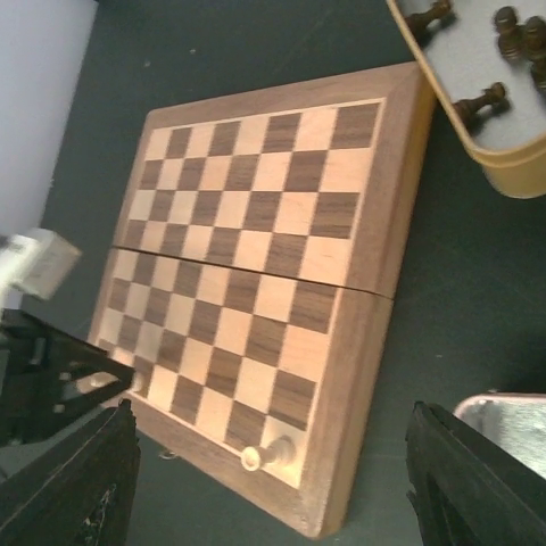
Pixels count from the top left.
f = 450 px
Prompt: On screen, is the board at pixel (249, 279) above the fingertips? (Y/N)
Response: Y.

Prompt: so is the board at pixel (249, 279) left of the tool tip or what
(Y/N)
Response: Y.

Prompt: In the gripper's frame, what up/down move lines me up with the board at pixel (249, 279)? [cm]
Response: 6.9cm down.

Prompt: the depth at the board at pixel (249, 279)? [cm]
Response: Around 31.5cm.

